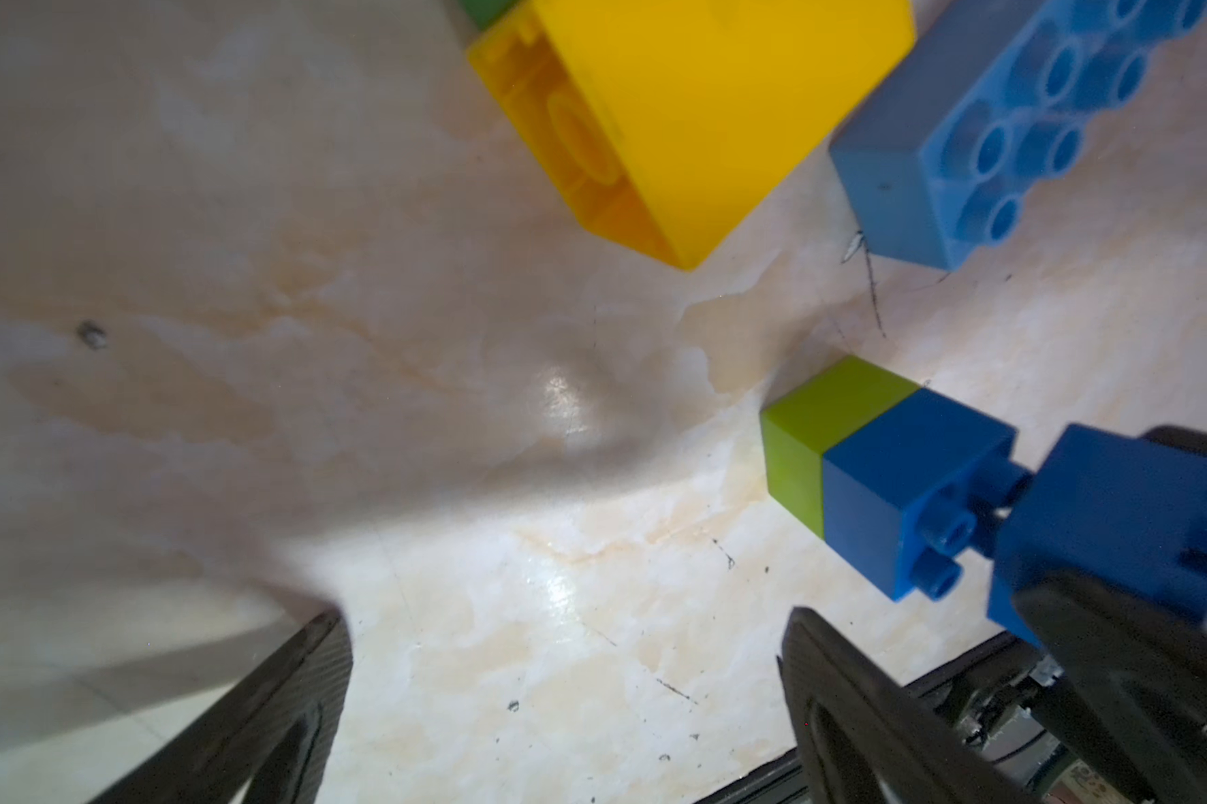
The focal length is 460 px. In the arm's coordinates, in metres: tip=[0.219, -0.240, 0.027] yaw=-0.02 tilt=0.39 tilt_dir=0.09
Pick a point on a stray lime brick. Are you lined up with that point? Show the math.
Stray lime brick: at (855, 391)
Spot straight below the gripper: (528, 571)
Error right in the image ≈ 0.083 m
Error up in the image ≈ 0.036 m
Image right, in the arm's axes = (cos(yaw), sin(yaw)) = (cos(-0.02), sin(-0.02)) = (1.000, -0.020)
Image up, in the arm's axes = (-sin(yaw), cos(yaw)) = (0.020, 1.000)
Move = error right * image right + error up * image up = 0.083 * (1.000, -0.020) + 0.036 * (0.020, 1.000) = (0.084, 0.034) m
Target = tip + move = (0.219, -0.240) + (0.084, 0.034) = (0.303, -0.206) m
Length of the move = sqrt(0.084^2 + 0.034^2) = 0.091 m
Lined up (within 0.02 m)? 0.091 >= 0.02, so no
